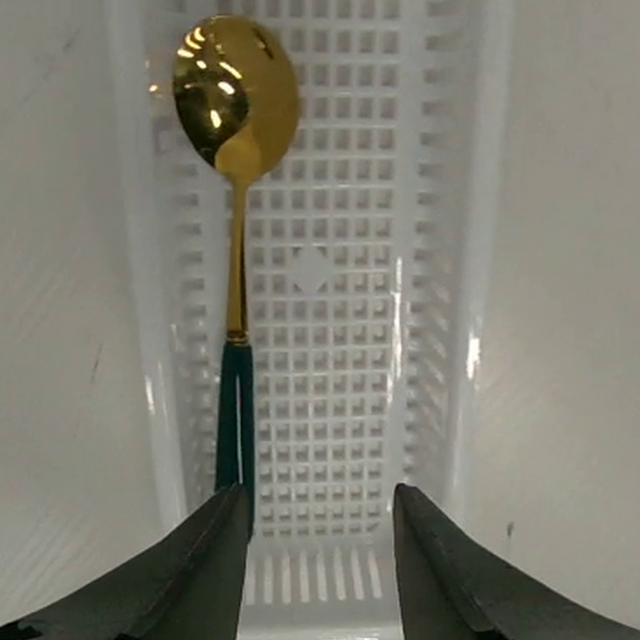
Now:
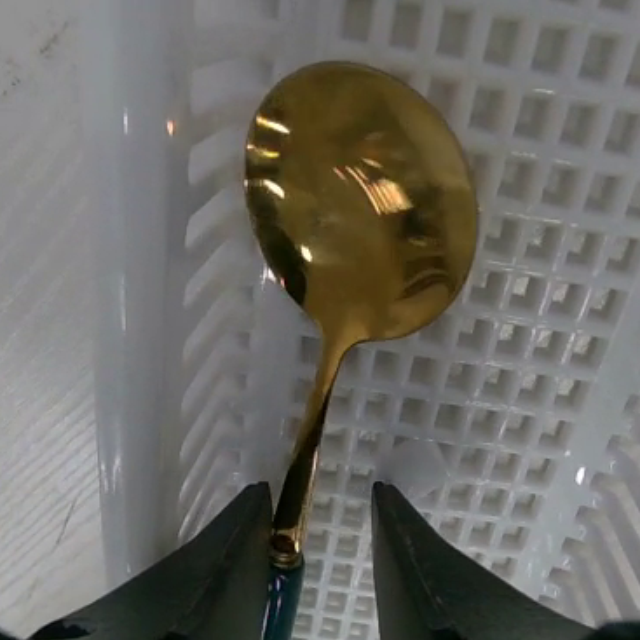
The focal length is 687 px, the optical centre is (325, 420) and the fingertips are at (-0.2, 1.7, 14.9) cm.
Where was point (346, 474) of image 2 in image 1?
[269, 280]
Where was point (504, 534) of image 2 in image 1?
[374, 306]
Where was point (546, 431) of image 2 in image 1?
[379, 228]
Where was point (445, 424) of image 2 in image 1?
[319, 233]
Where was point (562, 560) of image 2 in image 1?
[412, 318]
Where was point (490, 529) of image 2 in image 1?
[365, 304]
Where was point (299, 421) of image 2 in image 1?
[230, 247]
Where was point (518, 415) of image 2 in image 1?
[360, 219]
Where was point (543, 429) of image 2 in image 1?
[376, 227]
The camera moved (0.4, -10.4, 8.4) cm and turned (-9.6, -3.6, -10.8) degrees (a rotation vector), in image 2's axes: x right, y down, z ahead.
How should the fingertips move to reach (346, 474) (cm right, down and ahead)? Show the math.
In image 1: (269, 280)
Lens distortion: small
Without the rotation = (269, 280) rotated by (9.6, 3.6, 10.8) degrees = (350, 151)
Shift in y = 151 - 474 = -323 px
Pixels from centre = 151 - 420 = -269 px
Depth = (focal length × move down - pixels from centre × move ahead) / shift = (687 × (-10.4) - (-269) × 8.4) / (-323) = (-7144.8 - (-2259.6)) / (-323) = -4885.2 / (-323) = 15.1 cm
Right of the camera = (x - centre x) × depth / focal length = (346 - 325) × 15.1 / 687 = 0.5 cm
Down from the camera = (y - centre y) × depth / focal length = (474 - 420) × 15.1 / 687 = 1.2 cm
From the fingertips = (right, down, depth) - fingertips = (0.5, 1.2, 15.1) - (-0.2, 1.7, 14.9) = (0.7, -0.5, 0.2) cm
Between the fingers? maybe
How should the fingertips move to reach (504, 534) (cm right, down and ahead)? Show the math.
In image 1: (374, 306)
Lens distortion: small
Without the rotation = (374, 306) rotated by (9.6, 3.6, 10.8) degrees = (453, 199)
Shift in y = 199 - 534 = -335 px
Pixels from centre = 199 - 420 = -221 px
Depth = (focal length × move down - pixels from centre × move ahead) / shift = (687 × (-10.4) - (-221) × 8.4) / (-335) = (-7144.8 - (-1856.4)) / (-335) = -5288.4 / (-335) = 15.8 cm
Right of the camera = (x - centre x) × depth / focal length = (504 - 325) × 15.8 / 687 = 4.1 cm
Down from the camera = (y - centre y) × depth / focal length = (534 - 420) × 15.8 / 687 = 2.6 cm
From the fingertips = (right, down, depth) - fingertips = (4.1, 2.6, 15.8) - (-0.2, 1.7, 14.9) = (4.3, 0.9, 0.9) cm
Between the fingers? maybe
